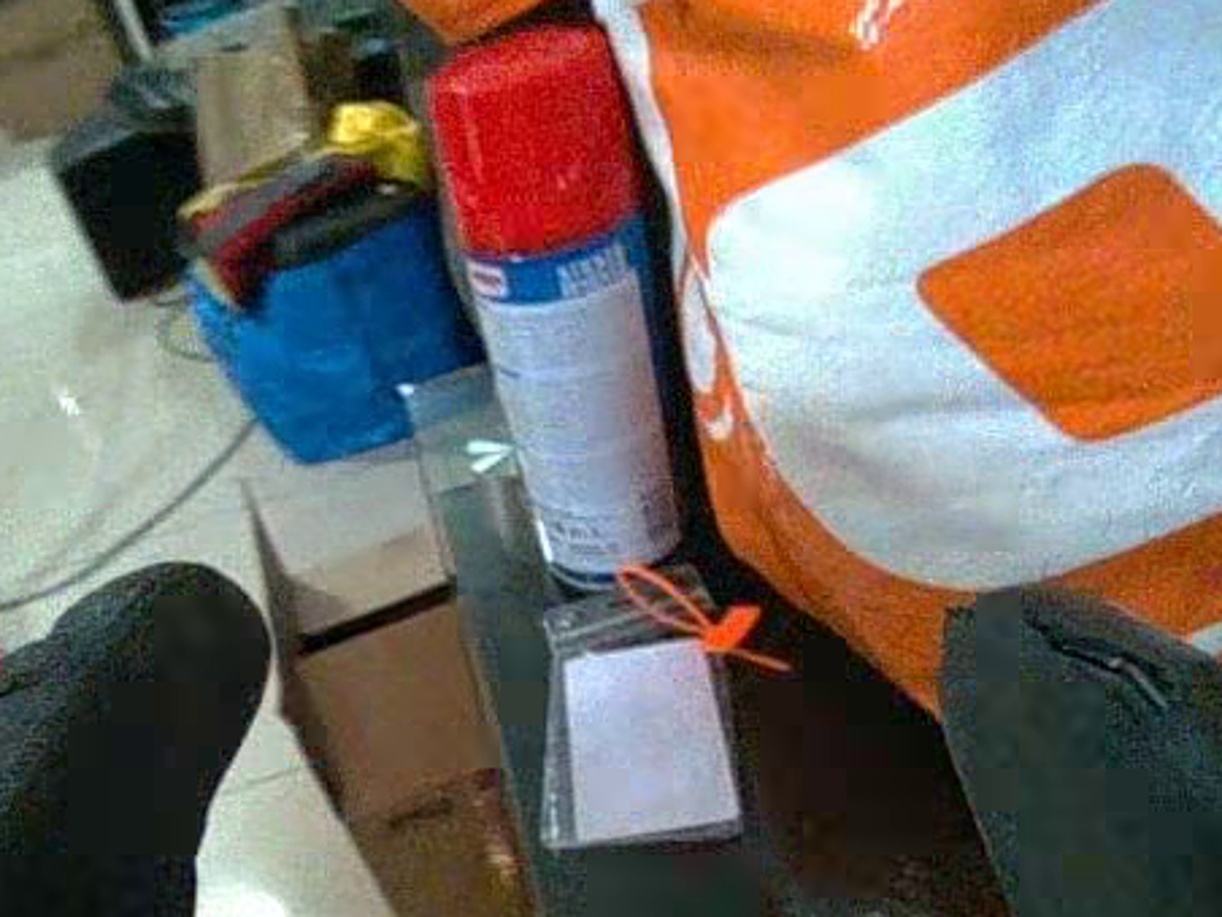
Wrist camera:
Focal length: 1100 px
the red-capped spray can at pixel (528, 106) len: 19.0 centimetres
